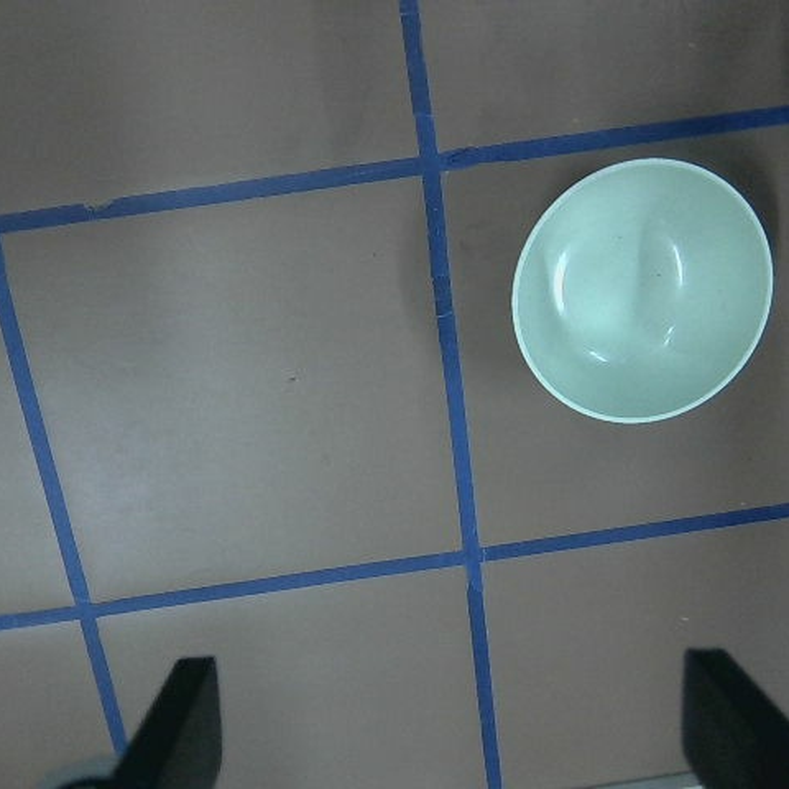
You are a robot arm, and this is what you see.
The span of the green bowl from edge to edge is 5.3 in.
